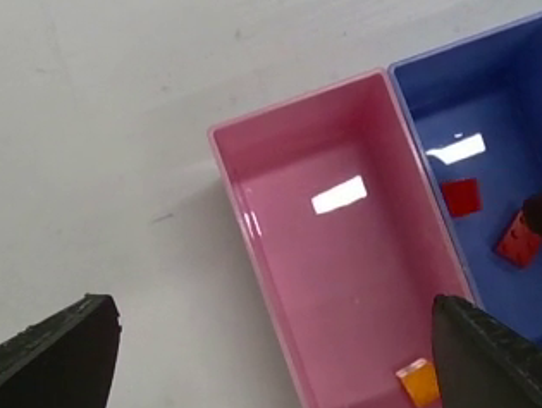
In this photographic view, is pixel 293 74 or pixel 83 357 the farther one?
pixel 293 74

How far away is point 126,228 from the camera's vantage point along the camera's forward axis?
329 mm

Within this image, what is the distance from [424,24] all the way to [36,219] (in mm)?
214

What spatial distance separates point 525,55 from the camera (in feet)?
0.967

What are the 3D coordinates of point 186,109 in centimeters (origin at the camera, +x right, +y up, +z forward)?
(-4.1, 4.6, 33.7)

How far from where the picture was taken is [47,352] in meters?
0.111

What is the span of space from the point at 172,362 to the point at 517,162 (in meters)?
0.190

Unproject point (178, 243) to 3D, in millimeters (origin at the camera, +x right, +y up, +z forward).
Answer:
(-45, -19, 327)

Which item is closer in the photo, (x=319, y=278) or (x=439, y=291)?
(x=439, y=291)

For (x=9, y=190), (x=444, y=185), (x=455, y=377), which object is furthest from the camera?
(x=9, y=190)

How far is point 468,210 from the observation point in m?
0.314

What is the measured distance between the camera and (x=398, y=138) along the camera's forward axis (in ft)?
0.869

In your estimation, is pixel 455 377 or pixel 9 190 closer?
pixel 455 377

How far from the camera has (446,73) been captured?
0.288m

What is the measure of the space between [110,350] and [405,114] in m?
0.153

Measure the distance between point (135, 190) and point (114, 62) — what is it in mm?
66

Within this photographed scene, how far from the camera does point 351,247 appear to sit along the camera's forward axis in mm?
318

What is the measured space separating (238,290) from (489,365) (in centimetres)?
22.6

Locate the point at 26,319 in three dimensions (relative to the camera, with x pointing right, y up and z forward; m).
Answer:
(-0.117, -0.056, 0.325)

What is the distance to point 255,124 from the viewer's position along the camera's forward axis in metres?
0.269

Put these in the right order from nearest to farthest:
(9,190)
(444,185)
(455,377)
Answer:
1. (455,377)
2. (444,185)
3. (9,190)

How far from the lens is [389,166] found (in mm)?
298

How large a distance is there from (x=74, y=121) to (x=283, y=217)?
0.376 feet
